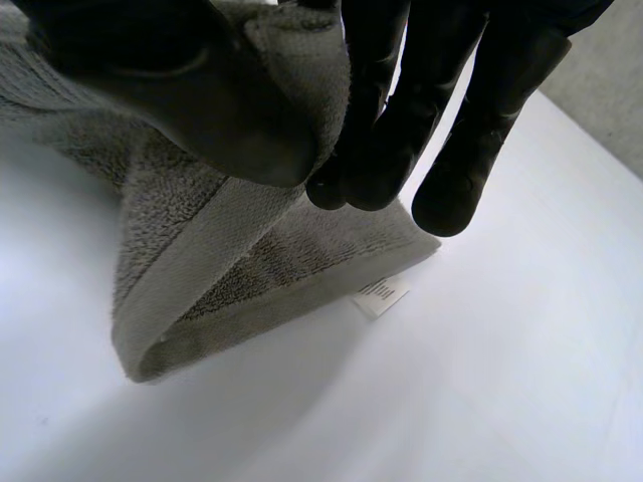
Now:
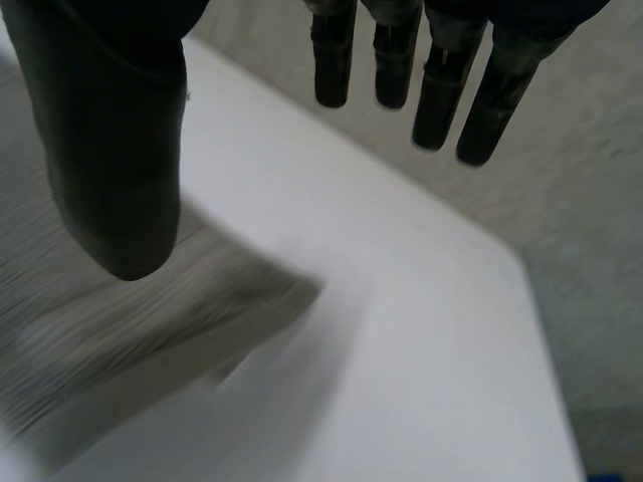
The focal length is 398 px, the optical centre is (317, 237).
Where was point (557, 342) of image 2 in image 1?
out of view
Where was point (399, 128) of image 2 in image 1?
[617, 90]
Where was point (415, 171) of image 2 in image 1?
[622, 143]
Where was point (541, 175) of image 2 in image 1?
out of view
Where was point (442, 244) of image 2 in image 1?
[636, 233]
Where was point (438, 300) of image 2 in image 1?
[617, 291]
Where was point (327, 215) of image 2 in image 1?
[510, 175]
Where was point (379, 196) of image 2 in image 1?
[570, 165]
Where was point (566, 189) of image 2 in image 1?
out of view
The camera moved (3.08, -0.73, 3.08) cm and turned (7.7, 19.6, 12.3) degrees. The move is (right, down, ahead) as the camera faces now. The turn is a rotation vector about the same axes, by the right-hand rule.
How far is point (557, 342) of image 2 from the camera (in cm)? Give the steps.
Same point in image 1: out of view, so can't triangulate
Depth ≈ 73.6 cm
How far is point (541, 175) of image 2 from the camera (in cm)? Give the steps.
Same point in image 1: out of view, so can't triangulate
Depth ≈ 62.2 cm
